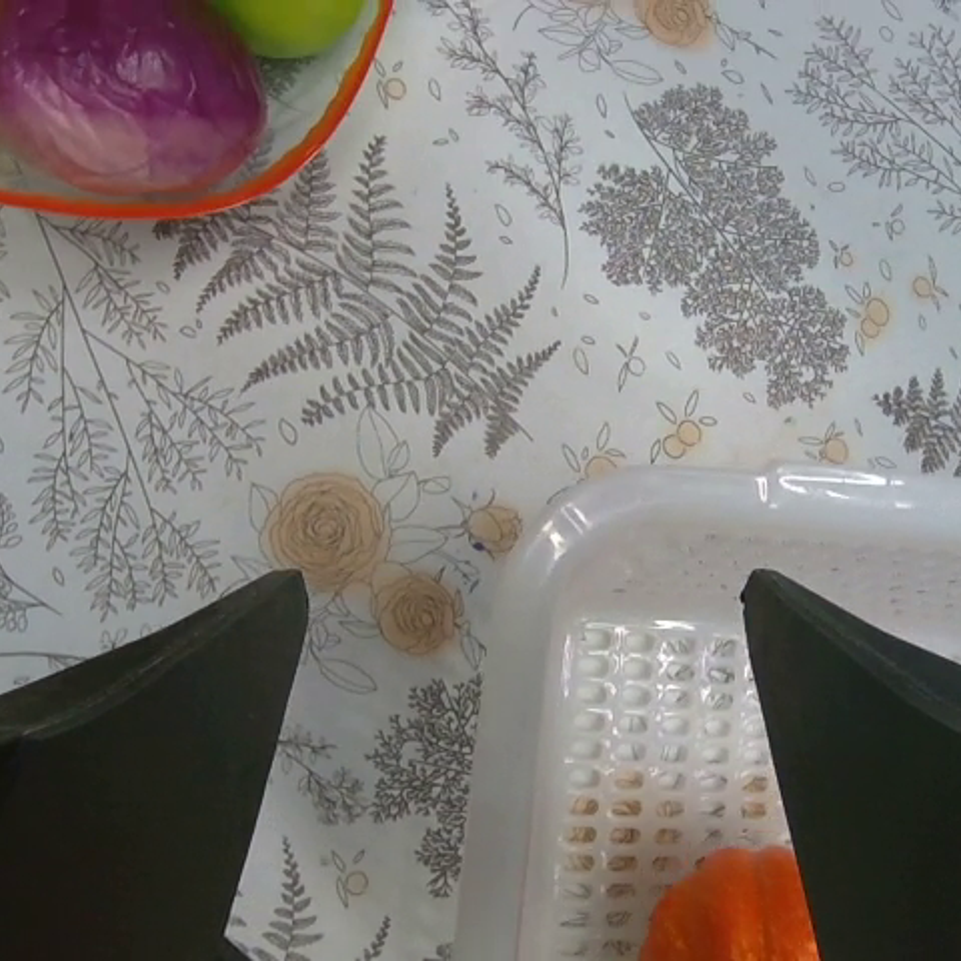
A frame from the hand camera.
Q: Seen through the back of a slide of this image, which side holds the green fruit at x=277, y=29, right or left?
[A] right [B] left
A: A
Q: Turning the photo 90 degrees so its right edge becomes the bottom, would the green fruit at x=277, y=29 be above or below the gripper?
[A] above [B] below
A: A
